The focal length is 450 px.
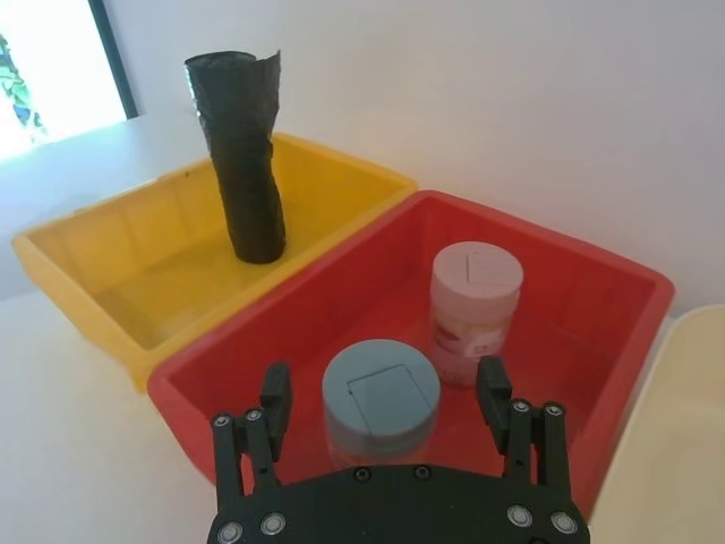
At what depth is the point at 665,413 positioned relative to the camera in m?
0.265

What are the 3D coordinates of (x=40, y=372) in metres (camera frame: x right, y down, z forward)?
(-0.218, 0.068, 0.298)

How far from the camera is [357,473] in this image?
110 mm

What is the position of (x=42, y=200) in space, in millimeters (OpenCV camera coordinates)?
(-343, -76, 474)

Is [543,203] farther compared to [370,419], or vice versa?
[543,203]

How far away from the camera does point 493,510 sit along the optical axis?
0.099m

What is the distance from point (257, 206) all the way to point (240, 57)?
0.347 ft

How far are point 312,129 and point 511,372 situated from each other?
1.120 ft

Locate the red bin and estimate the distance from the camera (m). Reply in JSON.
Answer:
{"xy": [612, 341], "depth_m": 0.294}

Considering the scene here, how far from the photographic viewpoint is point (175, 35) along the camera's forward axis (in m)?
0.583

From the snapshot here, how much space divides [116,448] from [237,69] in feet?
0.789

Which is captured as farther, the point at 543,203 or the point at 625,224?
the point at 543,203

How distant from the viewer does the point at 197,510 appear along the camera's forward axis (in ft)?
0.751

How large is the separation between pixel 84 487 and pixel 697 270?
1.360 feet

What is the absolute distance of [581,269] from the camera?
0.286 metres

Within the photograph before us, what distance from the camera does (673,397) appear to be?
26.7 cm

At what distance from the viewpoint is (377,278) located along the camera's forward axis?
32.7 centimetres

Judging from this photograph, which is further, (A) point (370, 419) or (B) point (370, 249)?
(B) point (370, 249)
